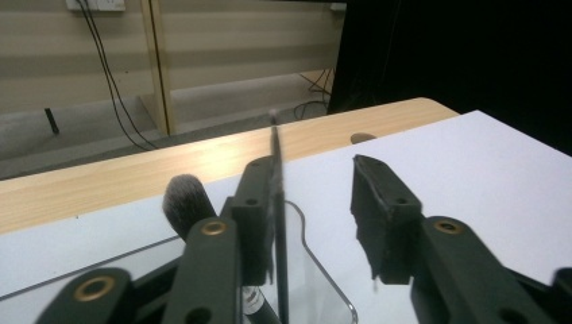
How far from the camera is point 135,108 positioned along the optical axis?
1602 mm

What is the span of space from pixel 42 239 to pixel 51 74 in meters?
1.100

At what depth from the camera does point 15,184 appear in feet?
0.927

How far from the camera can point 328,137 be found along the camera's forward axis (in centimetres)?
42.2

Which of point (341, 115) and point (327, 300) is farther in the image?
point (341, 115)

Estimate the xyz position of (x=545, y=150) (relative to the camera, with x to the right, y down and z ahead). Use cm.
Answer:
(38.2, -1.7, 42.9)

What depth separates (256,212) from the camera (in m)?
0.079

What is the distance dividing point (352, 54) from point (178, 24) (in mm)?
739

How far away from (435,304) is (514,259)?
270mm

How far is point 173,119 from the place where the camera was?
1.412 m

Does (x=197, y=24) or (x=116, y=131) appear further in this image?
(x=116, y=131)

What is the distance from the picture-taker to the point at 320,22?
1570mm

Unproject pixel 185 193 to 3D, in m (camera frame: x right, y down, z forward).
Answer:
(-0.036, 0.011, 0.105)

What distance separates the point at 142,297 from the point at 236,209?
0.096 ft

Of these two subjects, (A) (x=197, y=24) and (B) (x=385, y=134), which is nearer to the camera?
(B) (x=385, y=134)

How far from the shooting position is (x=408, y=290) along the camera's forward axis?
223mm

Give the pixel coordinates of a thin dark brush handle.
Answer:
(278,196)

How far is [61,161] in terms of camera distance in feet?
4.066
